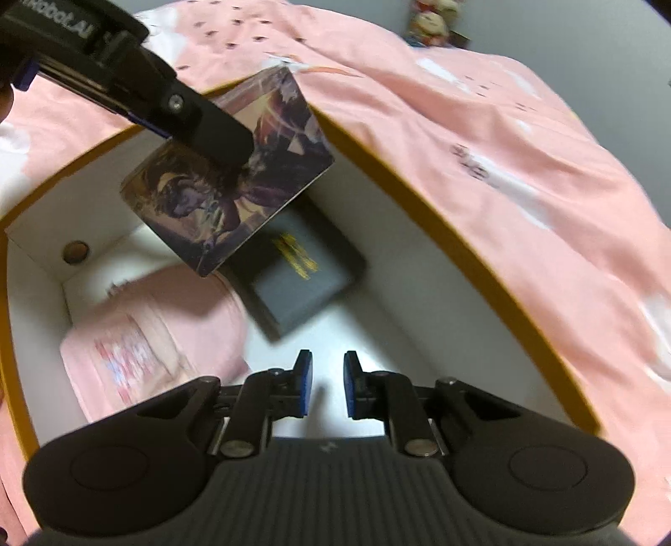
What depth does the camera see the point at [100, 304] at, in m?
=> 0.157
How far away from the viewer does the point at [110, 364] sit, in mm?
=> 144
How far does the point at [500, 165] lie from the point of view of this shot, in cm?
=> 32.6
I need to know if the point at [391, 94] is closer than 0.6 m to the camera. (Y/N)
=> Y.
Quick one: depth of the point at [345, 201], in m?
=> 0.194
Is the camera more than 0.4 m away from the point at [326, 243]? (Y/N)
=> N.
